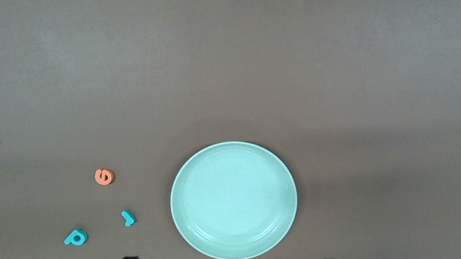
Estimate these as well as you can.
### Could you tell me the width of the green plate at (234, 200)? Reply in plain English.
Probably around 0.197 m.

